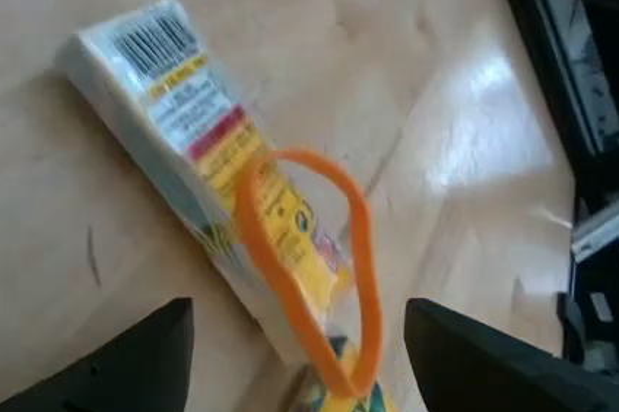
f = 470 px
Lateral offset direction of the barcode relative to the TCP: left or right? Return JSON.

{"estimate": "left"}

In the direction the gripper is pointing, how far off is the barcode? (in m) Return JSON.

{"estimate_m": 0.013}

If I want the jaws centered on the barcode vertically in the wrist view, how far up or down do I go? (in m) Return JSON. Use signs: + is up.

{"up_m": 0.059}

